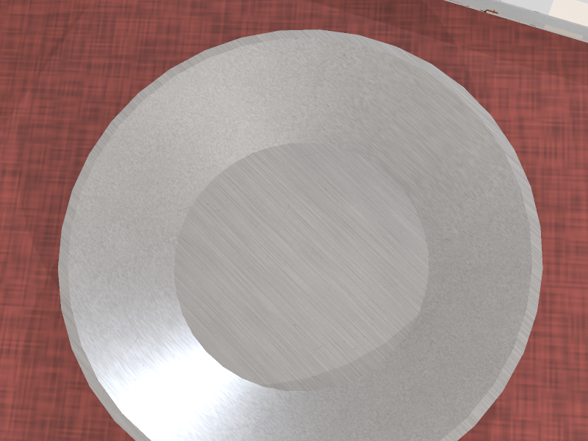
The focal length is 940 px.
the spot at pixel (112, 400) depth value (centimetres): 27.2
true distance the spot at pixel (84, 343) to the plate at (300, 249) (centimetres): 7.2
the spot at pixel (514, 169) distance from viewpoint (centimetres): 28.1
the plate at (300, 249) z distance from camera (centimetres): 29.8
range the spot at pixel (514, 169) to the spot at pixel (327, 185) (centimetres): 5.9
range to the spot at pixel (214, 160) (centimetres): 30.7
